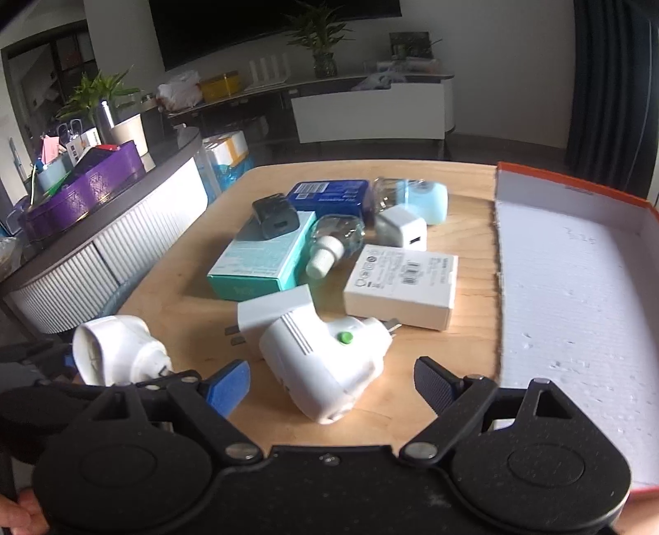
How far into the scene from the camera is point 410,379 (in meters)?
0.182

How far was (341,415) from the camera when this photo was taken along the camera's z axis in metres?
0.162

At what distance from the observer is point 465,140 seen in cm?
137.5

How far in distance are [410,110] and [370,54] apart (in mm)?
516

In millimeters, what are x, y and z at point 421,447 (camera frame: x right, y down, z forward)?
(19, 34, 57)

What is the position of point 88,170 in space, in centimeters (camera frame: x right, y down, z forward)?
(-44.5, -21.8, 39.6)

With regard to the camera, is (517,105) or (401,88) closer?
(401,88)

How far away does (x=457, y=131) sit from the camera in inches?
53.53

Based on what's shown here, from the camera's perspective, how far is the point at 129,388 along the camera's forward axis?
76 millimetres

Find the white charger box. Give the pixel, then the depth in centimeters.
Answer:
(401, 283), 20.8 centimeters

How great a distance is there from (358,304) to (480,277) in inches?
4.26

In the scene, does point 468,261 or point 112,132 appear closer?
point 468,261

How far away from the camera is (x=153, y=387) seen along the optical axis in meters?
0.082

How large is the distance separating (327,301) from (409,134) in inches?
41.72

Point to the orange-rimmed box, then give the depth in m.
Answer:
[577,263], 0.222 m

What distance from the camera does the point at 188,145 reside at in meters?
0.553

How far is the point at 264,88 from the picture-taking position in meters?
1.212

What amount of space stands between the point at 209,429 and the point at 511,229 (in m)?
0.313

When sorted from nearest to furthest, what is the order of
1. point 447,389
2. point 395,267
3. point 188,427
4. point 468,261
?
1. point 188,427
2. point 447,389
3. point 395,267
4. point 468,261
